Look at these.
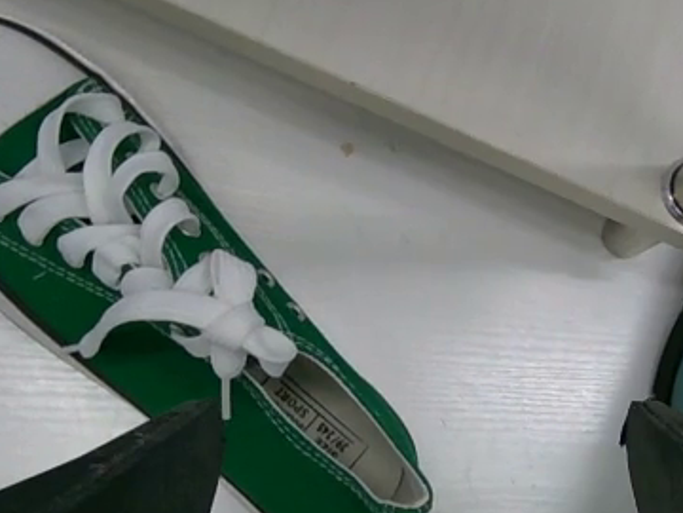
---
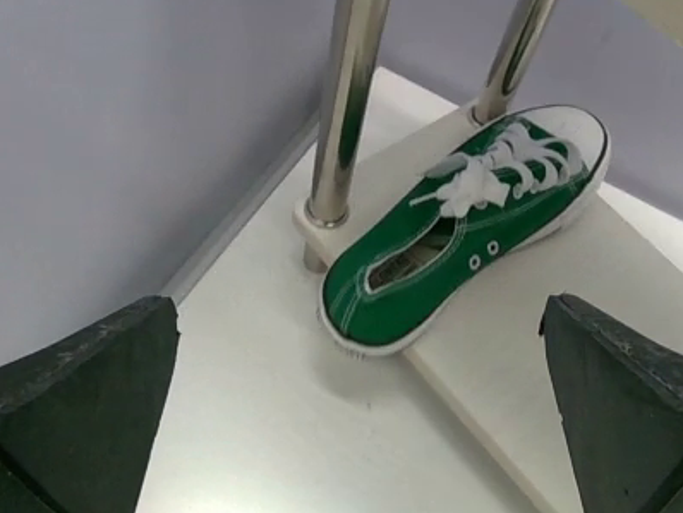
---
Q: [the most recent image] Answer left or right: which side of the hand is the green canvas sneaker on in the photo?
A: Right.
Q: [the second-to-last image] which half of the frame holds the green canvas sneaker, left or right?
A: Left.
